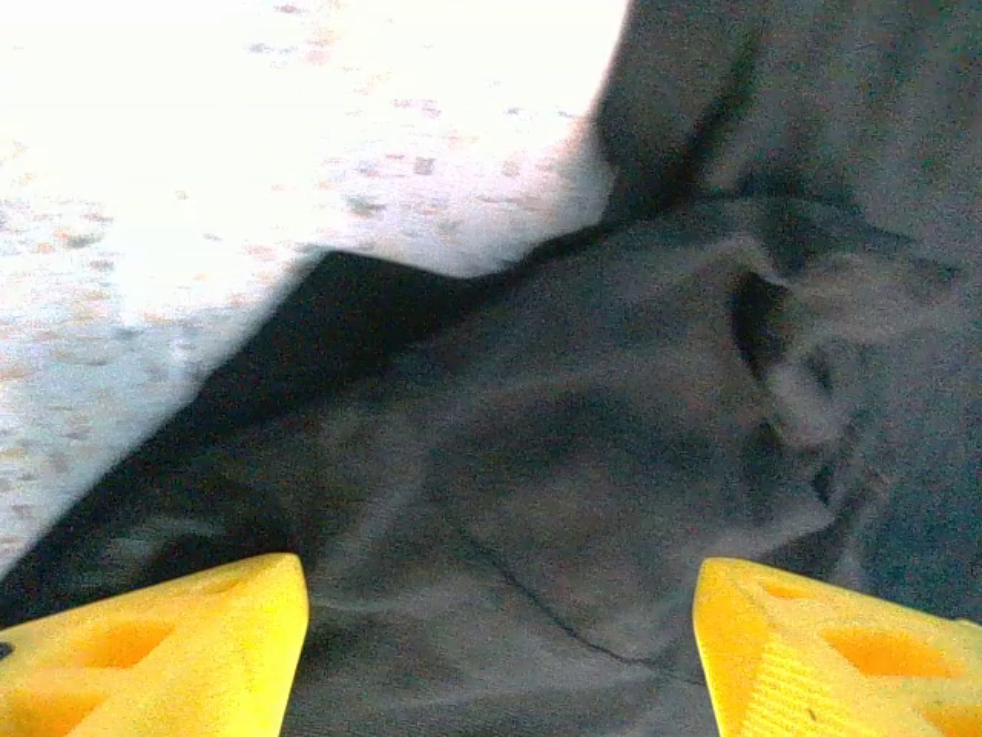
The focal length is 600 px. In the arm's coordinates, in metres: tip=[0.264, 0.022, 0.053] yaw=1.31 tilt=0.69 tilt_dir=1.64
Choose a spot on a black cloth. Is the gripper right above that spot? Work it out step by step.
Black cloth: at (502, 464)
Spot straight below the gripper: (412, 518)
Gap right in the picture ≈ 0.021 m
Gap up in the picture ≈ 0.007 m
Picture right, in the arm's axes = (cos(yaw), sin(yaw)) = (cos(1.31), sin(1.31)) = (0.258, 0.966)
Picture up, in the arm's axes = (-sin(yaw), cos(yaw)) = (-0.966, 0.258)
Move = gap right × picture right + gap up × picture up = 0.021 × (0.258, 0.966) + 0.007 × (-0.966, 0.258) = (-0.001, 0.022) m
Goal = tip + move = (0.264, 0.022) + (-0.001, 0.022) = (0.263, 0.044) m
Length of the move = √((-0.001)² + 0.022²) = 0.022 m
Lined up (within 0.02 m)? 0.022 ≥ 0.02, so no
